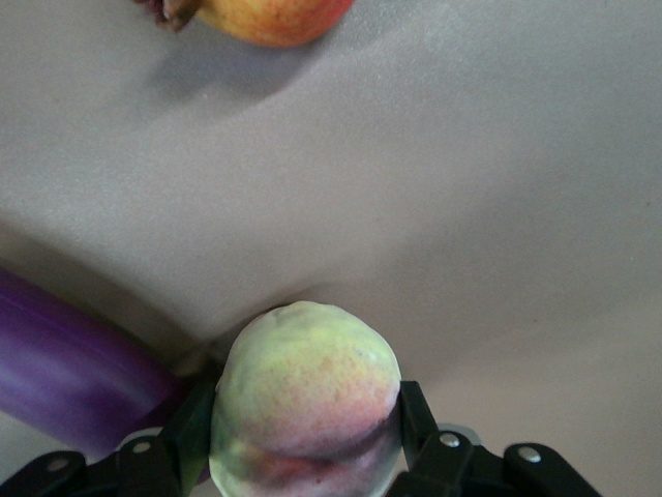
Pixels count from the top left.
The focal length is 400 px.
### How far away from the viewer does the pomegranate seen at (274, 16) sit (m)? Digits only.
0.101

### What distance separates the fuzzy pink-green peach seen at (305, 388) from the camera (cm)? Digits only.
12.7

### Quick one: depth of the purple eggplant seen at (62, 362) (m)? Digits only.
0.137

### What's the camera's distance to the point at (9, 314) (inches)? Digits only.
5.3

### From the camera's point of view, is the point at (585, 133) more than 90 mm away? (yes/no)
Yes.

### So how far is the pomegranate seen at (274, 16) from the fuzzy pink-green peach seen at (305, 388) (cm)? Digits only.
10.7

